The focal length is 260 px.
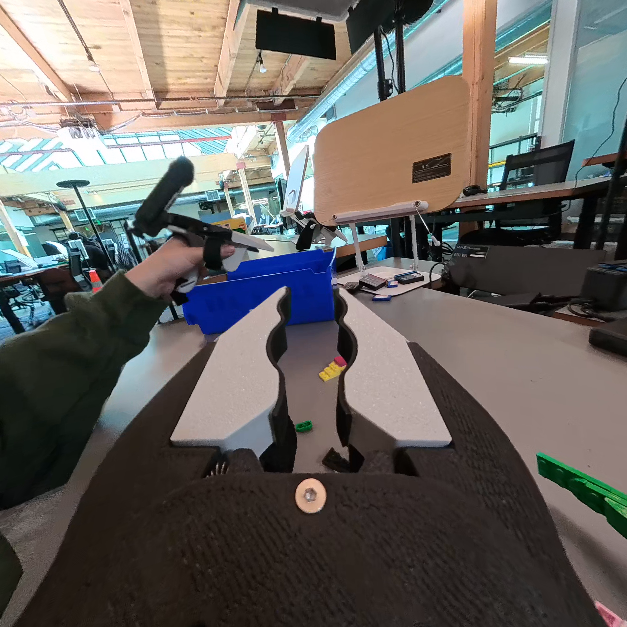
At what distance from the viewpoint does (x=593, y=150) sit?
2.684 meters

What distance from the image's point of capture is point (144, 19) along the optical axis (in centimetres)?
326.3

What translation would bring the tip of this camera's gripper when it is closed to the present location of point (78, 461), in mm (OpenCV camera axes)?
(-262, 178, 140)

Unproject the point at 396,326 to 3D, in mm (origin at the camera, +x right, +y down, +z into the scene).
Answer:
(132, 21, 417)

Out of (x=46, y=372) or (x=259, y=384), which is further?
(x=46, y=372)

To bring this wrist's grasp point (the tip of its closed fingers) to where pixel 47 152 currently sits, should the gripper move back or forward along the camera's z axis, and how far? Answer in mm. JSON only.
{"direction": "forward", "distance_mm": 4564}

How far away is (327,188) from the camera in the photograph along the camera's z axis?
64.9 centimetres

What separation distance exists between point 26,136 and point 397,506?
7008mm

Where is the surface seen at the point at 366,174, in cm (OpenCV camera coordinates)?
(11.8, -31.1, 58.8)

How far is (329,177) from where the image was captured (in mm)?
642

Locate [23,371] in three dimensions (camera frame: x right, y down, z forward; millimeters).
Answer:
(-288, 58, 261)

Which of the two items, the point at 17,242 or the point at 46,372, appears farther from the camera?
the point at 17,242

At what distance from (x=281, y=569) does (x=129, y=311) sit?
37.2 cm

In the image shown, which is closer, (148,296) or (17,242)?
(148,296)

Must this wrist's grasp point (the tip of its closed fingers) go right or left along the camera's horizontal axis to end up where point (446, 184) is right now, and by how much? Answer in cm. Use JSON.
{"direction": "right", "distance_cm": 25.3}

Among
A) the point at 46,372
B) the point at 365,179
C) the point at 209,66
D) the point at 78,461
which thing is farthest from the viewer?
the point at 209,66

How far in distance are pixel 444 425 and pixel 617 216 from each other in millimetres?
2799

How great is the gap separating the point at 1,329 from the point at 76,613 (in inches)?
236.69

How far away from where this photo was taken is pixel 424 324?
1.340 feet

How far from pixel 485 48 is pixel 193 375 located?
130.34 inches

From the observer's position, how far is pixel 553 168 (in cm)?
188.4

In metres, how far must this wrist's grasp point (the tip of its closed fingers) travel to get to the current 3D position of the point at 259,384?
0.084

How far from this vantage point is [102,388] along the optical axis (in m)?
0.316

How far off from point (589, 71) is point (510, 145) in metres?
1.022

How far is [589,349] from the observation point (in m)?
0.286

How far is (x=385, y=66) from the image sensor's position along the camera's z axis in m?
4.117

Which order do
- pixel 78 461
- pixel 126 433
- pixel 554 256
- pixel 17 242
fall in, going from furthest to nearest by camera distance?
pixel 17 242
pixel 554 256
pixel 78 461
pixel 126 433
